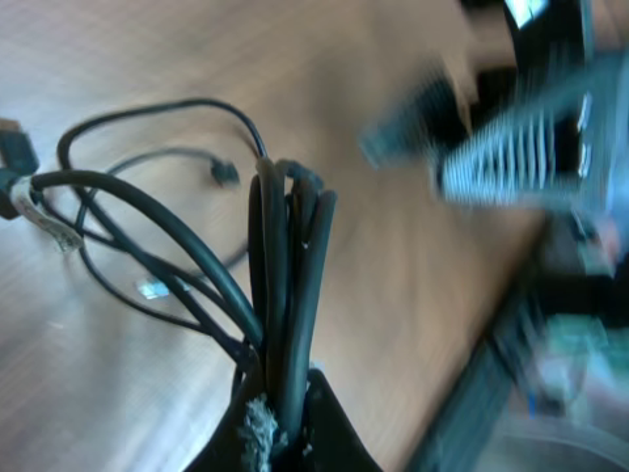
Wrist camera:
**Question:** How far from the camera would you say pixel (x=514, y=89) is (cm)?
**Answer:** Around 24.1 cm

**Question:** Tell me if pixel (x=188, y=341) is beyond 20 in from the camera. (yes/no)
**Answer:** No

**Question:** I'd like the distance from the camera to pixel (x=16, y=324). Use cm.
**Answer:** Around 22.4 cm

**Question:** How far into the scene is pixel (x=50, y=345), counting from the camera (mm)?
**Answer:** Around 231 mm

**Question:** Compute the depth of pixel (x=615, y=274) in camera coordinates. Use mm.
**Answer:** Around 380 mm

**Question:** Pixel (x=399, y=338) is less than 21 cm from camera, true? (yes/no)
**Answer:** No

